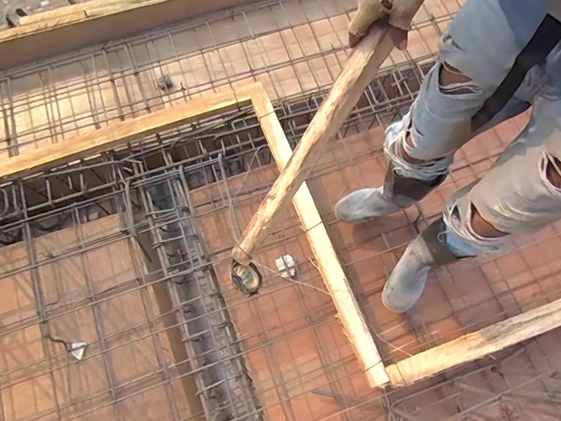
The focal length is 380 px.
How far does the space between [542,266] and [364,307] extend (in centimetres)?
65.7

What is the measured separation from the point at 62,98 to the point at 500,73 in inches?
57.75

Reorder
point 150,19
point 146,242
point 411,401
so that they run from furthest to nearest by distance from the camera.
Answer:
point 150,19, point 146,242, point 411,401

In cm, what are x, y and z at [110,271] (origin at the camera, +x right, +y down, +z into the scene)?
(-56.7, 20.2, 126.5)

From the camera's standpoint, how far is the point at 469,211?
754 millimetres

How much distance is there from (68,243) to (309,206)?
85.4 centimetres

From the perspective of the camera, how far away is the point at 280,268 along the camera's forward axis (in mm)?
1273

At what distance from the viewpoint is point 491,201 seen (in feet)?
2.245

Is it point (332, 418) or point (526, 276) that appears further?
point (526, 276)

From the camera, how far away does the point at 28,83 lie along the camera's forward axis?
1460 millimetres

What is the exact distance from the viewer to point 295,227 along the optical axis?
1311mm

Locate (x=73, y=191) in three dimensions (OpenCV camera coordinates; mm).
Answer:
(-742, -70, 1361)

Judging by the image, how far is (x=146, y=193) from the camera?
1379 millimetres

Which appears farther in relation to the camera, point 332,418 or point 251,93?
point 251,93

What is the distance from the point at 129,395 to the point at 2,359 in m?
0.426

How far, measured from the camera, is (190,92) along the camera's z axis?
1.423 meters

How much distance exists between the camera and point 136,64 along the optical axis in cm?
148.8

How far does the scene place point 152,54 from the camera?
1498 mm

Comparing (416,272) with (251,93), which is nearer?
(416,272)

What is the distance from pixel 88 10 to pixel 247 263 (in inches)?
49.48

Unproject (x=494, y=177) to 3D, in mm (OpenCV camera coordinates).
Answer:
(385, -60, 683)

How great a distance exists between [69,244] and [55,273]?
102 millimetres

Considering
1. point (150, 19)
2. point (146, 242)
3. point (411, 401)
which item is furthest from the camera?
point (150, 19)
